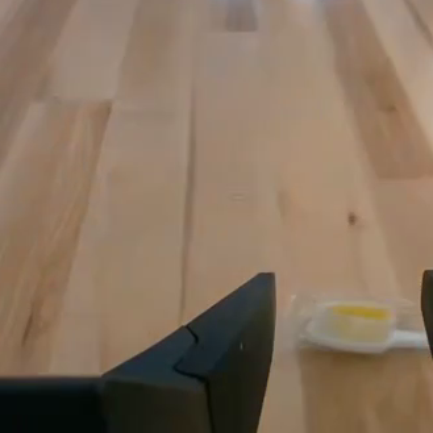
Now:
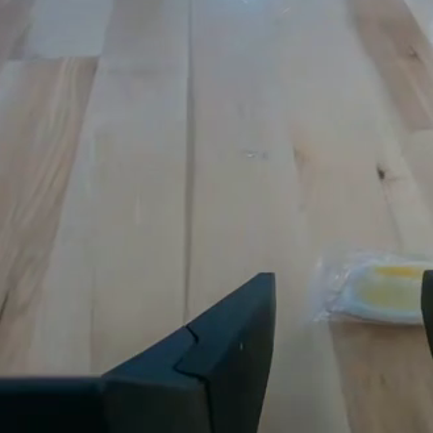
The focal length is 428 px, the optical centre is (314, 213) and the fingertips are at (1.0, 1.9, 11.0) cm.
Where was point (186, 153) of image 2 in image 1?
[185, 193]
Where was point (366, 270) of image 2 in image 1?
[332, 306]
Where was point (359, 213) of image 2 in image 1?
[330, 255]
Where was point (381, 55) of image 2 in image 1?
[361, 108]
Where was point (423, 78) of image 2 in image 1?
[396, 130]
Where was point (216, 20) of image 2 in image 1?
[218, 67]
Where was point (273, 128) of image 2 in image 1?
[261, 173]
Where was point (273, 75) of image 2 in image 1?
[264, 123]
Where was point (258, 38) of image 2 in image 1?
[254, 87]
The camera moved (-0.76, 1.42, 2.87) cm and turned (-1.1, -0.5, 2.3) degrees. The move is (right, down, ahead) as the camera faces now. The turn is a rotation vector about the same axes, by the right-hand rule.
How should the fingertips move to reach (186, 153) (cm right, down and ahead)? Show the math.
Match in image 1: (185, 193)
Lens distortion: small
Corrected for the turn = (185, 193) rotated by (1.1, 0.5, -2.3) degrees = (188, 190)
Disparity in y = 190 - 153 = 37 px
Pixels from centre = 190 - 213 = -23 px
Depth = (focal length * move down - pixels from centre * move ahead) / disparity = (428 * 1.42 - (-23) * 2.87) / 37 = (607.76 - (-66.01)) / 37 = 673.77 / 37 = 18.2 cm
Right of the camera = (x - centre x) * depth / focal length = (186 - 314) * 18.2 / 428 = -5.4 cm
Down from the camera = (y - centre y) * depth / focal length = (153 - 213) * 18.2 / 428 = -2.6 cm
Offset = (right, down, depth) - fingertips = (-5.4, -2.6, 18.2) - (1.0, 1.9, 11.0) = (-6.4, -4.5, 7.2) cm
Would closing now pinch that exact spot? no
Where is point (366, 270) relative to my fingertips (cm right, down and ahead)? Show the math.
Match in image 1: (332, 306)
Lens distortion: small
Corrected for the turn = (332, 306) rotated by (1.1, 0.5, -2.3) degrees = (339, 297)
Disparity in x = 339 - 366 = -27 px
Pixels from centre = 339 - 314 = 25 px
Depth = (focal length * move right - pixels from centre * move ahead) / disparity = (428 * (-0.76) - 25 * 2.87) / (-27) = (-325.28 - 71.75) / (-27) = -397.03 / (-27) = 14.7 cm
Right of the camera = (x - centre x) * depth / focal length = (366 - 314) * 14.7 / 428 = 1.8 cm
Down from the camera = (y - centre y) * depth / focal length = (270 - 213) * 14.7 / 428 = 2.0 cm
Offset = (right, down, depth) - fingertips = (1.8, 2.0, 14.7) - (1.0, 1.9, 11.0) = (0.8, 0.1, 3.7) cm
Would closing now pinch that exact spot? no
